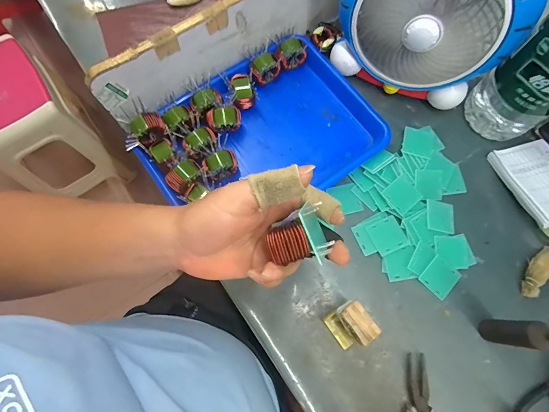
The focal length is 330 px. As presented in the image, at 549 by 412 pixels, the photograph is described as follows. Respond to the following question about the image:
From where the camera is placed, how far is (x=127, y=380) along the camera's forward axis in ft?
0.829

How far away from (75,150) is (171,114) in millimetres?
700

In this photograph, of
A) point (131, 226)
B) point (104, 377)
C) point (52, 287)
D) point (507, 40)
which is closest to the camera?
point (104, 377)

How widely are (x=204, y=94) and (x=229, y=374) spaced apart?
0.370 meters

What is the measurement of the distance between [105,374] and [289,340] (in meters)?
0.252

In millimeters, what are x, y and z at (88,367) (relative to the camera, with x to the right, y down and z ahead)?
(-127, 110, 222)

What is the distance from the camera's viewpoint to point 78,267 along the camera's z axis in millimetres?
299

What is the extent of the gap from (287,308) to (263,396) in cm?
10.9

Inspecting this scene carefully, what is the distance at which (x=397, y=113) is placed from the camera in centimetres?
56.5

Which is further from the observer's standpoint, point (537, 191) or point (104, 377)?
point (537, 191)

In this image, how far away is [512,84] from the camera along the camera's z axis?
1.439ft

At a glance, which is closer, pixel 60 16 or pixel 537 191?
pixel 537 191

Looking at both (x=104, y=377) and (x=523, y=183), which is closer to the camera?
(x=104, y=377)

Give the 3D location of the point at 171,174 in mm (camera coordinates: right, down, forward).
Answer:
(-142, -44, 451)

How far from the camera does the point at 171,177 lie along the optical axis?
1.488 ft

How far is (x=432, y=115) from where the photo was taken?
55.3cm

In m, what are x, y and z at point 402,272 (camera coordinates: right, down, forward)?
(0.179, 0.092, 0.454)

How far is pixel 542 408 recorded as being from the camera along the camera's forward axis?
42.4 centimetres

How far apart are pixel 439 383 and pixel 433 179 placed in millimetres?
277

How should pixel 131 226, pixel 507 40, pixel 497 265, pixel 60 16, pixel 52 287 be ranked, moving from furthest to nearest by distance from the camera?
pixel 60 16 → pixel 497 265 → pixel 507 40 → pixel 52 287 → pixel 131 226

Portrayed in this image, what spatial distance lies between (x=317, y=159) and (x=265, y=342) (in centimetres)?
27.5

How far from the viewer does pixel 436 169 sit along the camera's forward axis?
493mm

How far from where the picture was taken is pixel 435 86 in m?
0.496
